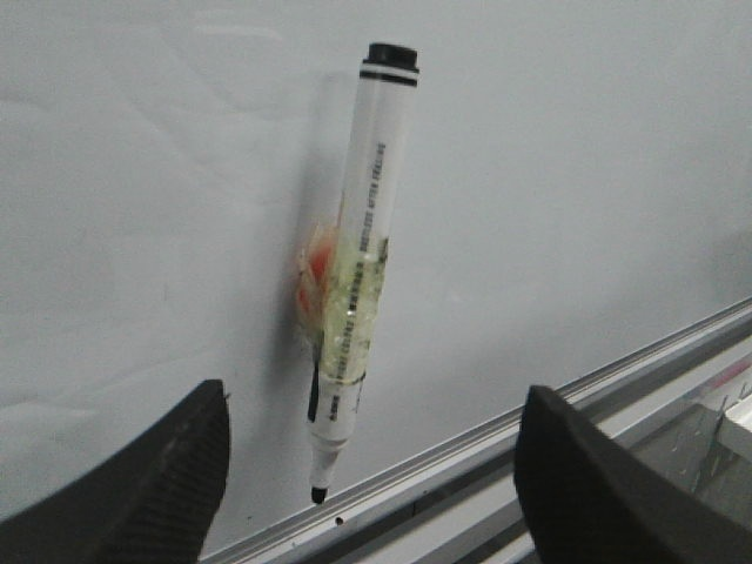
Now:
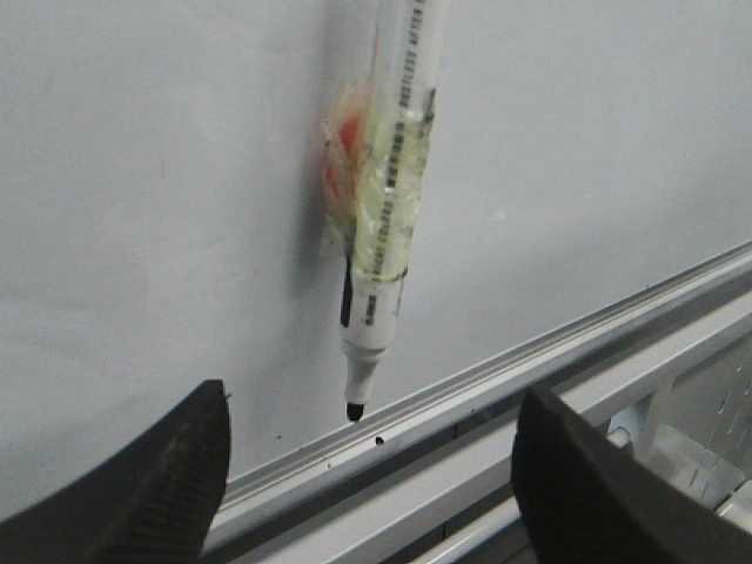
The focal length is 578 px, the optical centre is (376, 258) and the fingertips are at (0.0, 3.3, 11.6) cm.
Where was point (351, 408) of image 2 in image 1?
[315, 492]
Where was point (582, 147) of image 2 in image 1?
[516, 263]
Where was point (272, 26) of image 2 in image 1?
[259, 187]
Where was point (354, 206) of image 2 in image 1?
[322, 323]
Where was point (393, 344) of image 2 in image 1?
[353, 435]
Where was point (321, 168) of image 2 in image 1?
[295, 291]
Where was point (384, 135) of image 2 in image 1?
[347, 271]
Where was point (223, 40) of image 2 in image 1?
[220, 198]
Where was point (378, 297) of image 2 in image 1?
[341, 397]
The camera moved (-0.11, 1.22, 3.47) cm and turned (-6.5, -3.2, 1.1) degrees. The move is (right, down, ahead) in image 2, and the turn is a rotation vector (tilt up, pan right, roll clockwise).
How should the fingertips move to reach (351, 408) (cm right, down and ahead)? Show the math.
Match in image 1: (315, 492)
Lens distortion: small, but there's too little parallax to triangulate reliably
Depth ≈ 15.6 cm
Right of the camera = (x − centre x) × depth / focal length = (351 − 376) × 15.6 / 578 = -0.7 cm
Down from the camera = (y − centre y) × depth / focal length = (408 − 258) × 15.6 / 578 = 4.0 cm
Offset = (right, down, depth) − fingertips = (-0.7, 4.0, 15.6) − (0.0, 3.3, 11.6) = (-0.7, 0.7, 4.0) cm
Would closing now pinch that exact spot? no
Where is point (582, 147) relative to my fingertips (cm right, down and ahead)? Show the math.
Match in image 1: (516, 263)
Lens distortion: small
Without the rotation = (516, 263) rotated by (6.5, 3.2, -1.1) degrees = (551, 194)
Disparity in y = 194 − 147 = 47 px
Pixels from centre = 194 − 258 = -64 px
Depth = (focal length × move down − pixels from centre × move ahead) / disparity = (578 × 1.22 − (-64) × 3.47) / 47 = (705.16 − (-222.08)) / 47 = 927.24 / 47 = 19.7 cm
Right of the camera = (x − centre x) × depth / focal length = (582 − 376) × 19.7 / 578 = 7.0 cm
Down from the camera = (y − centre y) × depth / focal length = (147 − 258) × 19.7 / 578 = -3.8 cm
Offset = (right, down, depth) − fingertips = (7.0, -3.8, 19.7) − (0.0, 3.3, 11.6) = (7.0, -7.1, 8.1) cm
Would closing now pinch that exact spot? no
